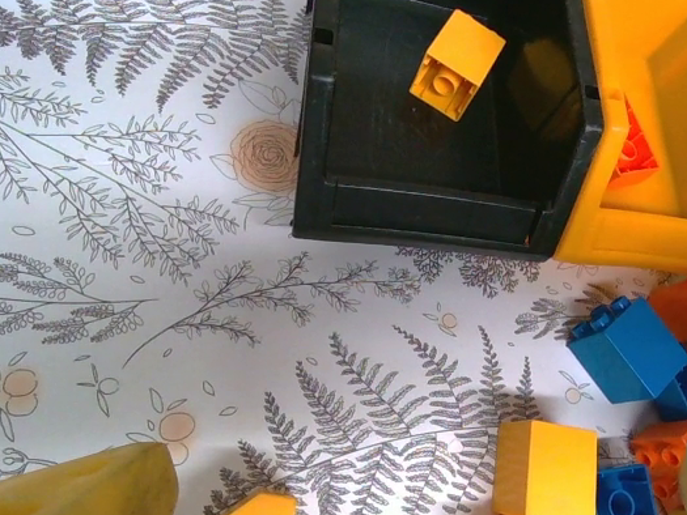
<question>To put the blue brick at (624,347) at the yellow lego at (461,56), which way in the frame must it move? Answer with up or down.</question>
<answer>up</answer>
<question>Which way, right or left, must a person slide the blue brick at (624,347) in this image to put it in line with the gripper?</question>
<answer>left</answer>
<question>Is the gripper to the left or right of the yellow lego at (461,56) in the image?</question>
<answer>left</answer>
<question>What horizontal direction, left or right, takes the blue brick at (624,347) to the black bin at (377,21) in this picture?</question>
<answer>left</answer>
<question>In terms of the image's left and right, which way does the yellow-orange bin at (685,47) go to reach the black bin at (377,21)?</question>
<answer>left</answer>
